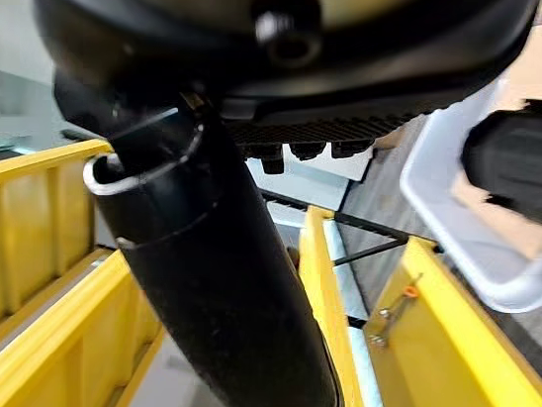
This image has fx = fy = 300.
Relative to the camera, is the surface at (x=309, y=124) farther off than the surface at (x=535, y=326)?
A. No
B. Yes
A.
The surface at (x=268, y=88) closer than the surface at (x=326, y=373)?
A. Yes
B. No
A.
How far back from the lens is the surface at (x=314, y=400)?
A. 0.093 meters
B. 0.162 meters
A.
How much distance separates the camera from the surface at (x=214, y=358)?
A. 0.074 meters
B. 0.139 meters
A.
Could you tell me how far apart the surface at (x=309, y=124) and the surface at (x=535, y=326) really are?
A. 1.589 meters
B. 0.970 meters
C. 0.592 meters
B.
Estimate how far from the lens the surface at (x=507, y=216) is.
A. 0.878 meters
B. 0.435 meters
B.
